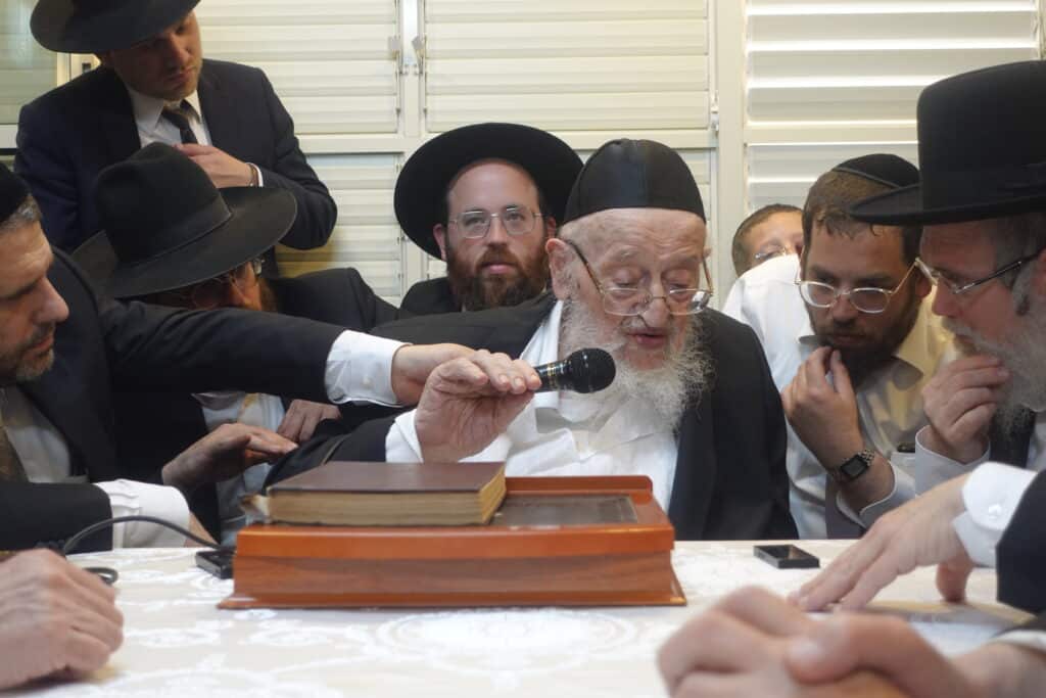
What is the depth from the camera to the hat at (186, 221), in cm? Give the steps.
Edge pixels: (98, 221), (294, 221)
Real span across the view ~ 27.4 cm
Span in pixels = 294 - 98 = 196 px
Focal length ~ 1420 px
Distance = focal length * real span / span in pixels = 1420 * 27.4 / 196 = 198.5 cm
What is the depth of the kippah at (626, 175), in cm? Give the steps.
Edge pixels: (564, 213), (705, 213)
Real span across the view ~ 16.5 cm
Span in pixels = 705 - 564 = 141 px
Distance = focal length * real span / span in pixels = 1420 * 16.5 / 141 = 166.2 cm
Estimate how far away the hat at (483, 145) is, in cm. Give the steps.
Edge pixels: (394, 211), (578, 154)
Real span across the view ~ 30.8 cm
Span in pixels = sqrt((578 - 394)**2 + (211 - 154)**2) = 193 px
Distance = focal length * real span / span in pixels = 1420 * 30.8 / 193 = 226.6 cm
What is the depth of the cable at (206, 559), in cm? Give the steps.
Edge pixels: (60, 551), (233, 547)
Real span across the view ~ 18.1 cm
Span in pixels = sqrt((233 - 60)**2 + (551 - 547)**2) = 173 px
Distance = focal length * real span / span in pixels = 1420 * 18.1 / 173 = 148.6 cm
